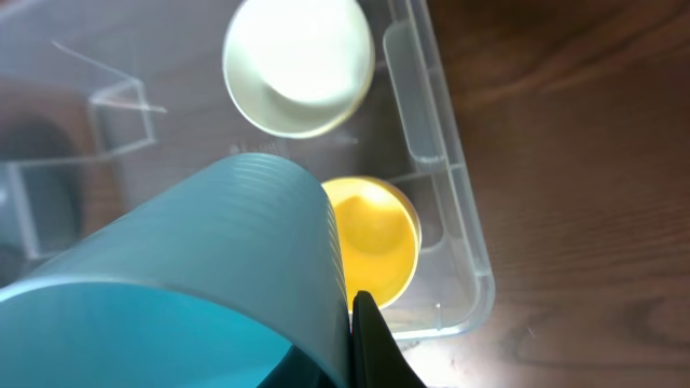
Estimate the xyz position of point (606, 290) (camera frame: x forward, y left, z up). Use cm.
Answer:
(27.9, -21.4, -7.9)

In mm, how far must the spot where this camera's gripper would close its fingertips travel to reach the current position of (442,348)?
264

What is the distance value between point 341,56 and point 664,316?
1.048 feet

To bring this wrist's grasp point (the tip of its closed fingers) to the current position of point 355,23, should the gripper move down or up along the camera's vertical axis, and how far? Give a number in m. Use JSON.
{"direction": "up", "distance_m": 0.153}

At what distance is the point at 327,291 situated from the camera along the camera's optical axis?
0.282 ft

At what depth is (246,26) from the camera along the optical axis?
0.26m

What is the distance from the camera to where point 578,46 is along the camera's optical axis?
0.896 ft

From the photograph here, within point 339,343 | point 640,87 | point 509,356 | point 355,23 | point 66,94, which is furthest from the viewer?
point 66,94

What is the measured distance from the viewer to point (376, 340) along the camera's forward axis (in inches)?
2.73

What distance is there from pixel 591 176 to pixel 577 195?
0.060 feet

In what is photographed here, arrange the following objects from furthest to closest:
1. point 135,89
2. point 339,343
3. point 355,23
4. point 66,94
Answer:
1. point 66,94
2. point 135,89
3. point 355,23
4. point 339,343

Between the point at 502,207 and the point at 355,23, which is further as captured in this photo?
the point at 502,207

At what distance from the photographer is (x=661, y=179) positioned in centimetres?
26.5

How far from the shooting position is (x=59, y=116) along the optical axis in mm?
415

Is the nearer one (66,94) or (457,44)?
(457,44)

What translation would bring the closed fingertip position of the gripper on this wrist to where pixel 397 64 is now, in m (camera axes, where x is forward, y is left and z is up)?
(0.158, -0.040, 0.128)

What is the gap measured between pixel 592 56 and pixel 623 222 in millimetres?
133

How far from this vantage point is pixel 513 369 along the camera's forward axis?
30.2cm

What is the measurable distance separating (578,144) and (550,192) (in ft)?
0.14

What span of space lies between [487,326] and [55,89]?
54.0cm

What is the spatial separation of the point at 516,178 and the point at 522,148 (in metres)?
0.03

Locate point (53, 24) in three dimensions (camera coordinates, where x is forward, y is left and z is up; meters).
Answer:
(0.262, 0.218, 0.127)

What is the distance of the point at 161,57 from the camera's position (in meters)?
0.35

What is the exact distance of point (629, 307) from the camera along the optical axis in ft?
0.91

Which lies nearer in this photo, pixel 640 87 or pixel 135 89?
pixel 640 87

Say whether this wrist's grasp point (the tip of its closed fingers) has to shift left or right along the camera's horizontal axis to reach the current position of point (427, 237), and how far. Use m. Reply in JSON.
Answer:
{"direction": "right", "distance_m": 0.077}

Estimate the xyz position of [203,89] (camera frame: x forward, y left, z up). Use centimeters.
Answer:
(35.4, 14.1, 10.4)
